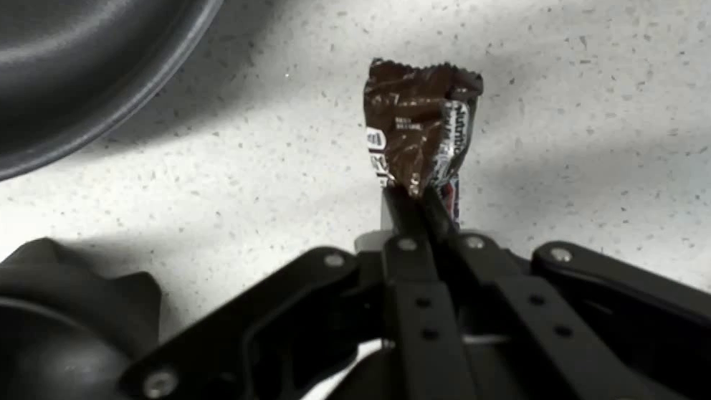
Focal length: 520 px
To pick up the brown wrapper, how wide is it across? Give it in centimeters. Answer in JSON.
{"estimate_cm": 3.2}
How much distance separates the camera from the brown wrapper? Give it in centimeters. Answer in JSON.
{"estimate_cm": 15.0}
